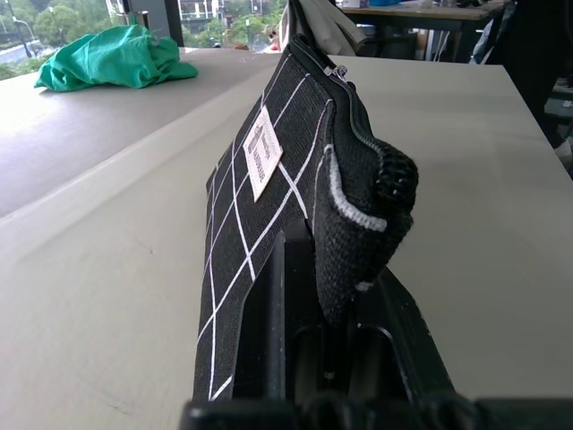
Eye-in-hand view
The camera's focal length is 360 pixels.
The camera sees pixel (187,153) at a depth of 30.4 centimetres.
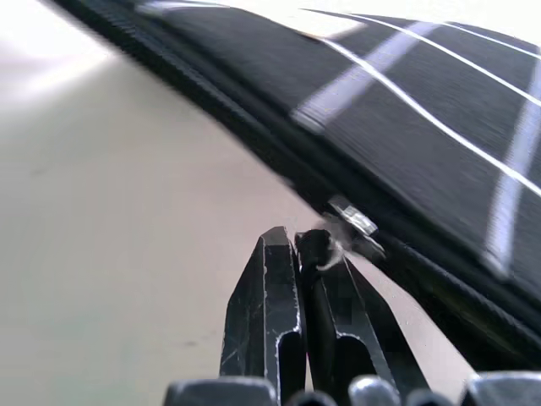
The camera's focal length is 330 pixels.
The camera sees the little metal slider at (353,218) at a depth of 7.5 centimetres.
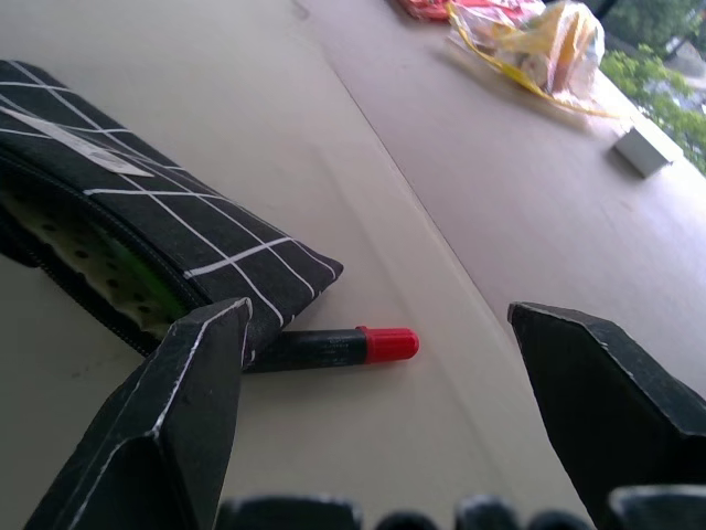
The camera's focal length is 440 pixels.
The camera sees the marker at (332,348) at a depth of 19.7 centimetres.
